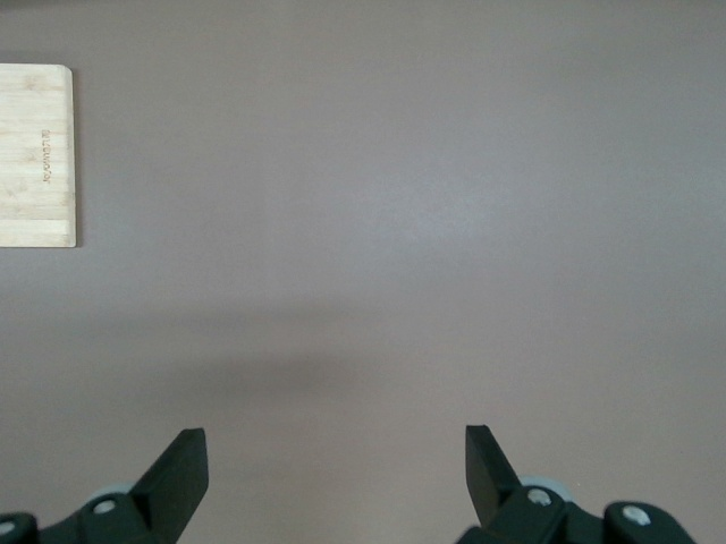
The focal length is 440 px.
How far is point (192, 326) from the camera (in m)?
0.61
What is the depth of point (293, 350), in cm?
61.1
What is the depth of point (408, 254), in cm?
60.6
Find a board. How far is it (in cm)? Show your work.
Pixel: (36, 91)
Opposite edges: (38, 65), (38, 246)
Span in pixels = 246 − 65 = 181 px
Physical span ≈ 23.8 cm
Distance = focal length × physical span ÷ span in pixels = 440 × 23.8 ÷ 181 = 57.9 cm
